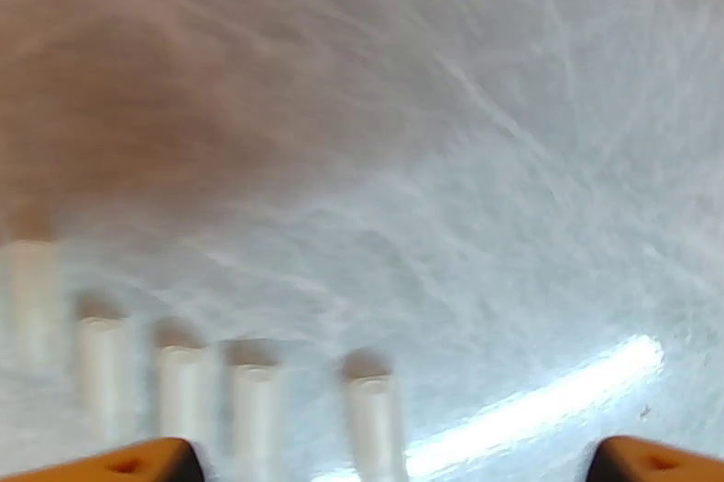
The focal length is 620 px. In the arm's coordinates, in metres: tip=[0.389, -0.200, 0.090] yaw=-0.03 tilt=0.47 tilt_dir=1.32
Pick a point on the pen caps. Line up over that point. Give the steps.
Pen caps: pixel (259, 417)
Where the gripper would land: (316, 313)
Error right in the image ≈ -0.018 m
Error up in the image ≈ -0.034 m
Image right, in the arm's axes = (cos(yaw), sin(yaw)) = (cos(-0.03), sin(-0.03)) = (1.000, -0.030)
Image up, in the arm's axes = (-sin(yaw), cos(yaw)) = (0.030, 1.000)
Move = error right × image right + error up × image up = -0.018 × (1.000, -0.030) + (-0.034) × (0.030, 1.000) = (-0.019, -0.033) m
Target = tip + move = (0.389, -0.200) + (-0.019, -0.033) = (0.370, -0.233) m
Length of the move = √((-0.019)² + (-0.033)²) = 0.038 m
Lined up before moving (within 0.02 m)? 0.038 ≥ 0.02, so no
